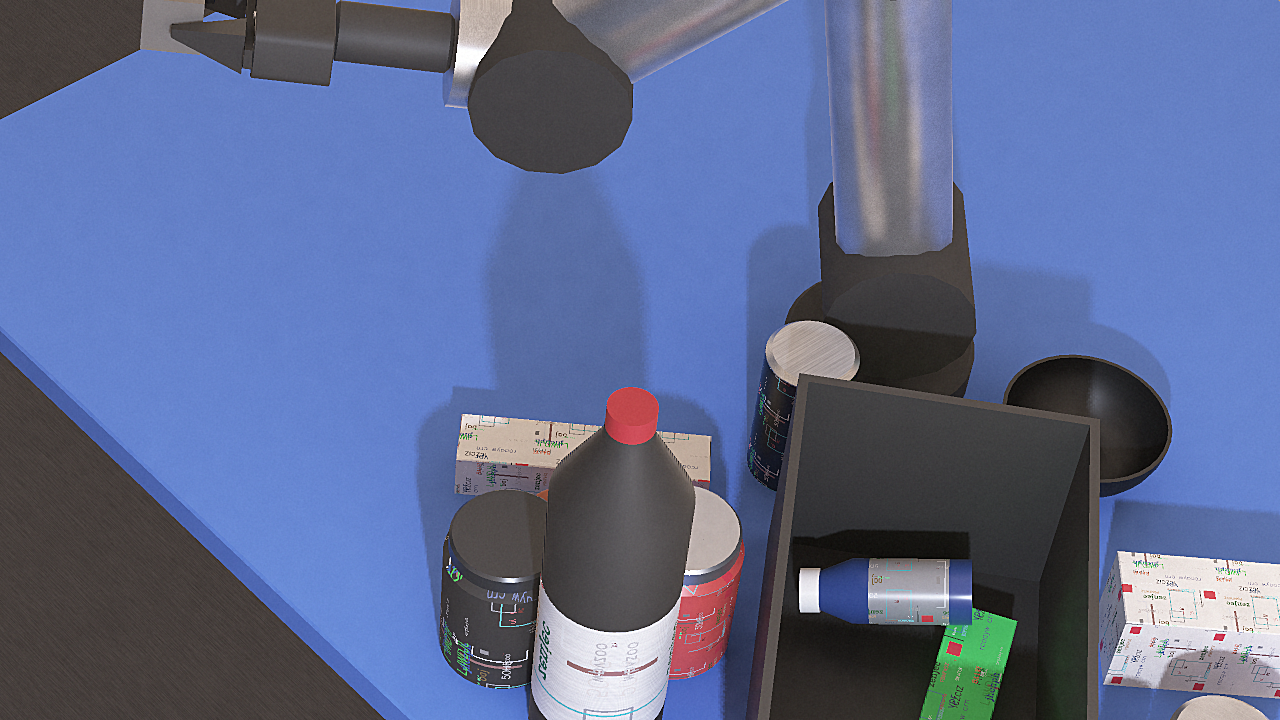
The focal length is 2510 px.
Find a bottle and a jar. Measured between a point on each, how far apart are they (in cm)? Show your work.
Bottle: pixel (891, 591), depth ≈ 166.5 cm
Jar: pixel (493, 587), depth ≈ 159.2 cm
Gap in the image plane ≈ 26.0 cm
Depth gap = 166.5 - 159.2 = 7.3 cm
Distance = √(gap in the image plane² + depth gap²) = √(26.0² + 7.3²) = 27.0 cm
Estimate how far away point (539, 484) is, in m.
1.77
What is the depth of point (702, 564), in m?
1.61
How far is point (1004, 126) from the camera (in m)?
2.10
